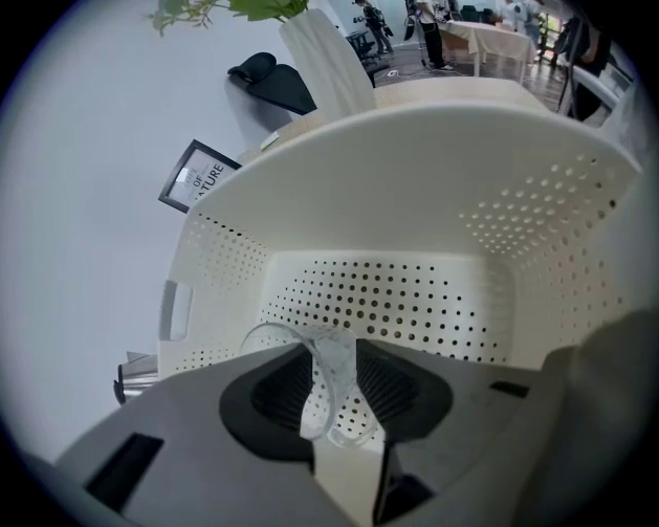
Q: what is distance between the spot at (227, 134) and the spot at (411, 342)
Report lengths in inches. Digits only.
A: 33.2
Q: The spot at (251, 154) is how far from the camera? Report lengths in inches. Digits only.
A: 17.6
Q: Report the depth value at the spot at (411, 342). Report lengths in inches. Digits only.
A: 5.2
